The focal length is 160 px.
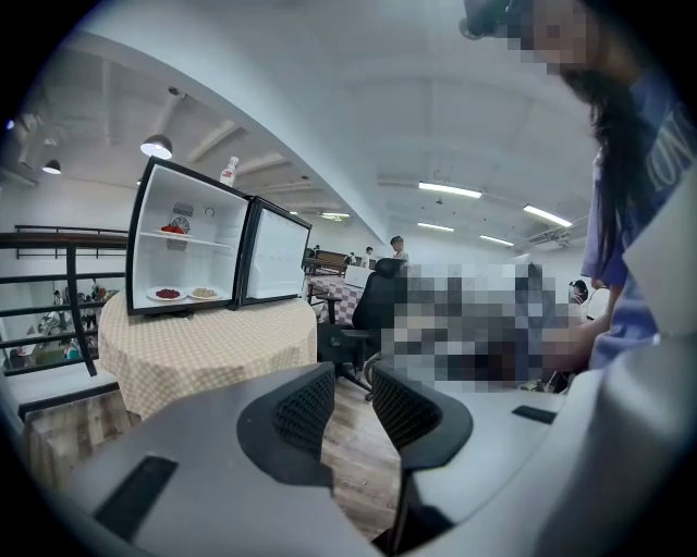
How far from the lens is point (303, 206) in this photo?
495.3 centimetres

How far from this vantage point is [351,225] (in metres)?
5.12

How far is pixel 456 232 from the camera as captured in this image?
4.71 meters

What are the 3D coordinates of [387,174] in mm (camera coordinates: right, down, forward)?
(857, -2464, 3454)

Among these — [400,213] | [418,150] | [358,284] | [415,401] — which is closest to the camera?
[415,401]

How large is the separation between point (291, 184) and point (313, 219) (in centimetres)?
152.7

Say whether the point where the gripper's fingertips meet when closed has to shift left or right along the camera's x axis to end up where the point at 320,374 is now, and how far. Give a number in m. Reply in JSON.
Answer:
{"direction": "left", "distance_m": 0.026}

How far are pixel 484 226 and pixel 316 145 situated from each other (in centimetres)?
525.2

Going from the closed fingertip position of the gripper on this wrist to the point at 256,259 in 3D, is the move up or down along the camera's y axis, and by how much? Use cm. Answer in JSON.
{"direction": "up", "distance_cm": 13.5}

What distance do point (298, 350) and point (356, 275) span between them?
158.7 centimetres

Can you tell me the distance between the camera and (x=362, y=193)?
10.758 feet

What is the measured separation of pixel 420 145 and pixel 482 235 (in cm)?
379.2

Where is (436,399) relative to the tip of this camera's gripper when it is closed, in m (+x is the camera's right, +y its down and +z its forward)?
(0.027, -0.003, -0.056)

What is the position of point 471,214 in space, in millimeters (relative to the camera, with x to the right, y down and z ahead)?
(3444, -1840, 3931)

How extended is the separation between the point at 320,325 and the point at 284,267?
2.475 ft

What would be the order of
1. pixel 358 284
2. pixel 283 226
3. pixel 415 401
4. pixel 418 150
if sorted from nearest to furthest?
pixel 415 401 < pixel 283 226 < pixel 358 284 < pixel 418 150

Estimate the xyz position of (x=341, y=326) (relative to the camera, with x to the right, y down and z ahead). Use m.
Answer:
(-0.082, 0.424, 1.409)

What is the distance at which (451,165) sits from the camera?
8.384 feet

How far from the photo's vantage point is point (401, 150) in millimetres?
2619

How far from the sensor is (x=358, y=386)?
1.36 metres

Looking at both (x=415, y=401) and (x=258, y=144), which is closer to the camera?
(x=415, y=401)

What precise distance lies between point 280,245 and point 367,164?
335.2 cm

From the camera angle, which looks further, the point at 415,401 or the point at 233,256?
the point at 233,256

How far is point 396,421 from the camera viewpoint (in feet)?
0.24

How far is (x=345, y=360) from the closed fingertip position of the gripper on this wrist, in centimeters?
104.6

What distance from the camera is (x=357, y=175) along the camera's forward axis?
2917 millimetres

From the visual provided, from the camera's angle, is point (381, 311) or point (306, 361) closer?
point (306, 361)
